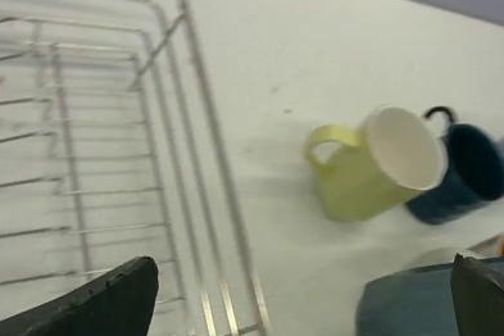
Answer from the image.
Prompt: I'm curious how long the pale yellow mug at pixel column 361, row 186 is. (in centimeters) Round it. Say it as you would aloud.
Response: Twelve centimetres.

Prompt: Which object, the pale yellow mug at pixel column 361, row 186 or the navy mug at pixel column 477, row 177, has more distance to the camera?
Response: The navy mug.

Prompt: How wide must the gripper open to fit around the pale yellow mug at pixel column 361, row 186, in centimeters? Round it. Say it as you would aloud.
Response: Eight centimetres.

